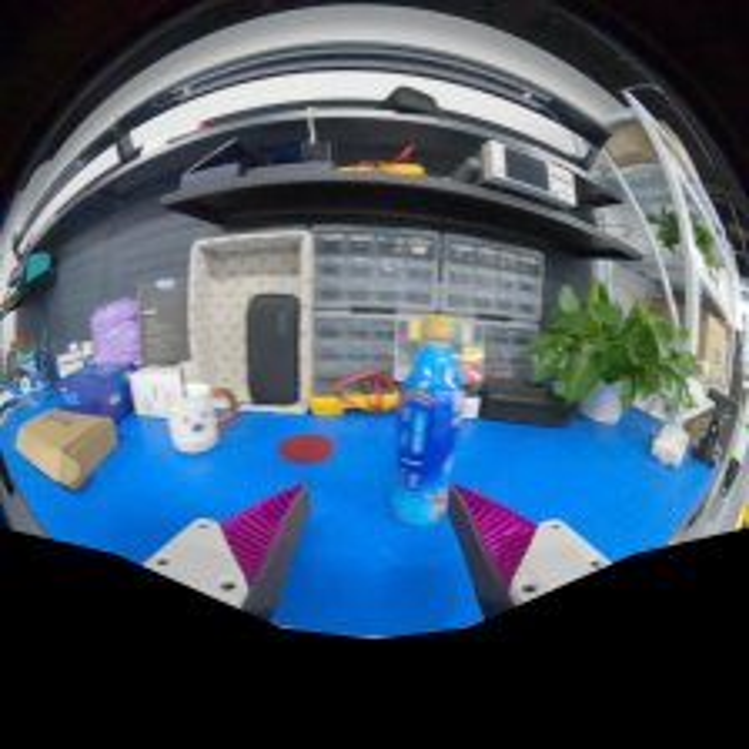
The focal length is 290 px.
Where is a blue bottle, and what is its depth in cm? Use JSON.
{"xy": [429, 416], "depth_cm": 24.3}
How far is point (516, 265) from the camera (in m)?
0.610
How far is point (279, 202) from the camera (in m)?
0.550
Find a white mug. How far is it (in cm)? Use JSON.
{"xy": [192, 422], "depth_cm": 36.5}
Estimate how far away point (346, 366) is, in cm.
64.3
